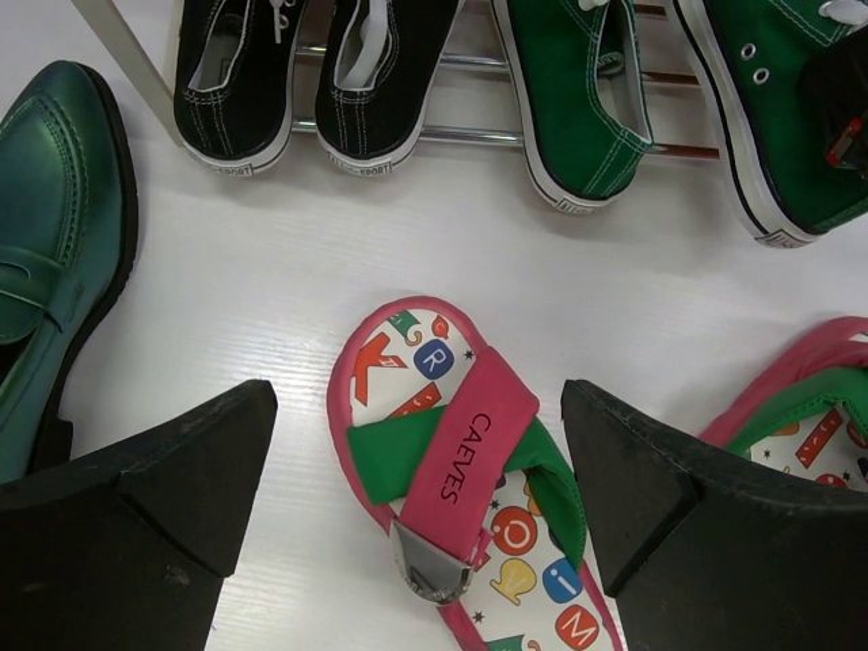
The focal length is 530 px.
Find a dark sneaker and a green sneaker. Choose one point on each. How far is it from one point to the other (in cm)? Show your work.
Dark sneaker: pixel (236, 53), depth: about 28.1 cm
Green sneaker: pixel (571, 48), depth: about 31.5 cm
Gap in the image plane: about 18.9 cm
Depth gap = 31.5 - 28.1 = 3.4 cm
Total distance = sqrt(gap in the image plane^2 + depth gap^2) = sqrt(18.9^2 + 3.4^2) = 19.2 cm
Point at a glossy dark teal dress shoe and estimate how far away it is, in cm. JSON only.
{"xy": [68, 179], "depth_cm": 29.8}
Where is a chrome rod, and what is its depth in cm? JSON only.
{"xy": [431, 134], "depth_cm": 37.4}
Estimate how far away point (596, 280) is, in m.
0.37
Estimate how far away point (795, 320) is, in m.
0.38
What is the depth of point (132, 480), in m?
0.08
